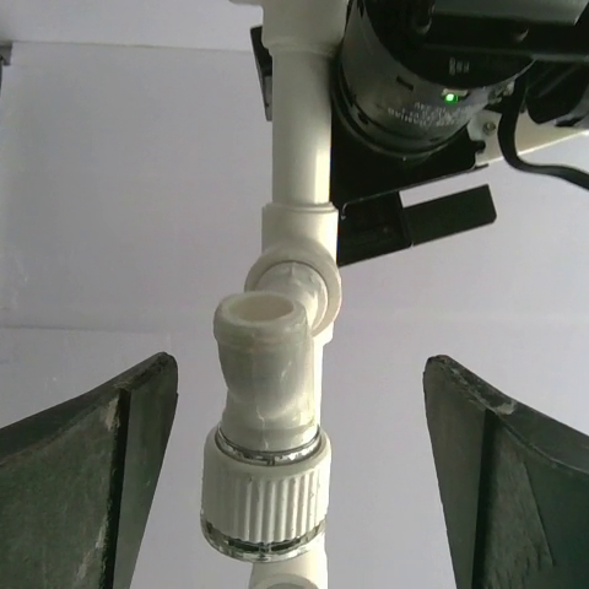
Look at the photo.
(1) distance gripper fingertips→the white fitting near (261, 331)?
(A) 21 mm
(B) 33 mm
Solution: A
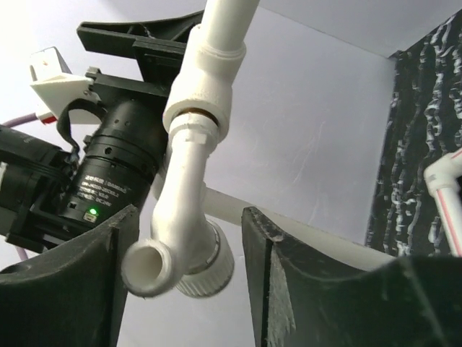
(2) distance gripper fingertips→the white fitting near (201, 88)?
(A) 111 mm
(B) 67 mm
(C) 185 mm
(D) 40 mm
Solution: B
